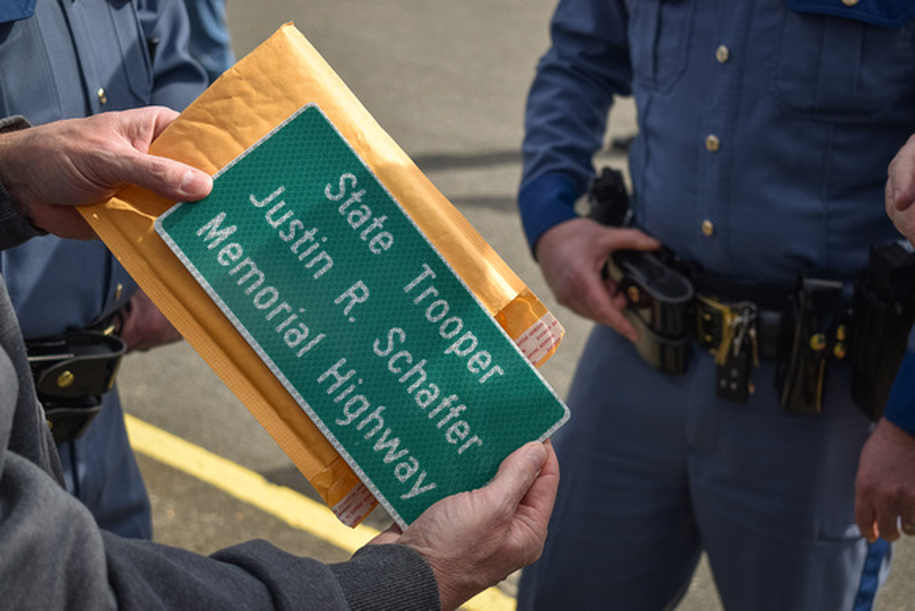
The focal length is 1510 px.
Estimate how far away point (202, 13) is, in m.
1.565
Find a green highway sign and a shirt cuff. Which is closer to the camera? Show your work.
Green highway sign: at (362, 316), depth ≈ 103.6 cm
Shirt cuff: at (546, 204), depth ≈ 151.2 cm
Comparison: 103.6 < 151.2
Answer: green highway sign
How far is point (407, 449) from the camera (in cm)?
104.4
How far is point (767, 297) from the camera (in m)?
1.342
